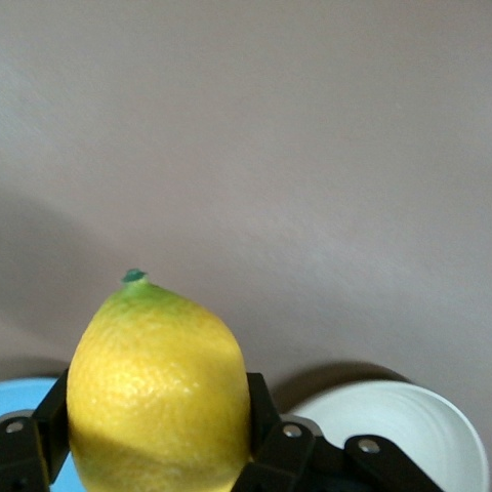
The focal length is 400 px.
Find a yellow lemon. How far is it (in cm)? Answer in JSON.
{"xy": [159, 394], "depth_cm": 11.0}
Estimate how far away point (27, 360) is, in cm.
26.8
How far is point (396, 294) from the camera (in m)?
0.30
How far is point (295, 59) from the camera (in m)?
0.26
